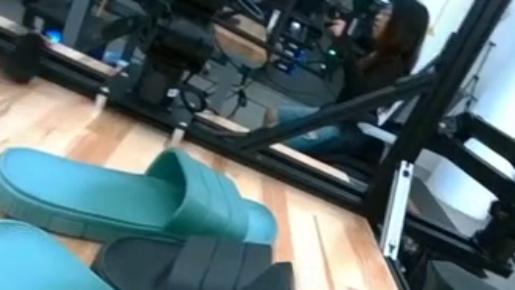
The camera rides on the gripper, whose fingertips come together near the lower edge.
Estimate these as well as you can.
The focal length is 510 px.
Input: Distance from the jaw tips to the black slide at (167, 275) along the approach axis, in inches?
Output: 9.4 in
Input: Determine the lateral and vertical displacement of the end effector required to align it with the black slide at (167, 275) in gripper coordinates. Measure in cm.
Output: 12.5 cm left, 12.9 cm down
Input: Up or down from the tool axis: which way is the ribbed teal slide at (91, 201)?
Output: down
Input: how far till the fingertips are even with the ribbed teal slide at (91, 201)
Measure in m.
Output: 0.286 m
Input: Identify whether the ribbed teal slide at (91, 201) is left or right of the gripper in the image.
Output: left
